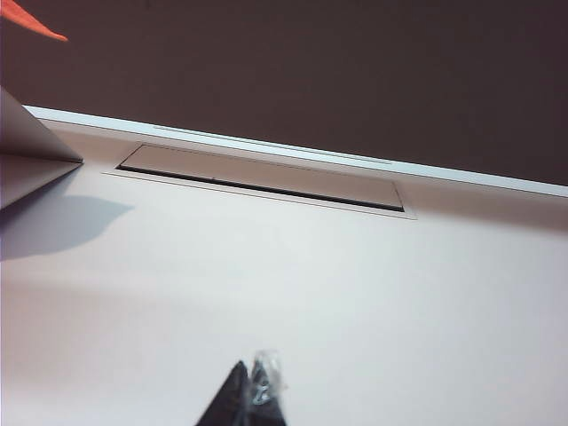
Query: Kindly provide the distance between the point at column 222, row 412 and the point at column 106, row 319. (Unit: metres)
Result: Approximately 0.251 metres.
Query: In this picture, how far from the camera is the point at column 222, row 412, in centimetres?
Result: It's roughly 8.1 centimetres from the lens.
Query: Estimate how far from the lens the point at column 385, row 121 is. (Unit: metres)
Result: About 0.588 metres.
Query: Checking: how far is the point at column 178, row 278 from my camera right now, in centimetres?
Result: 34.8 centimetres.
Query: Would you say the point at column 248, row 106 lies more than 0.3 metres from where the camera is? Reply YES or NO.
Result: YES
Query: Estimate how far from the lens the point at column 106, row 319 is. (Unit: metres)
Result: That's 0.297 metres.
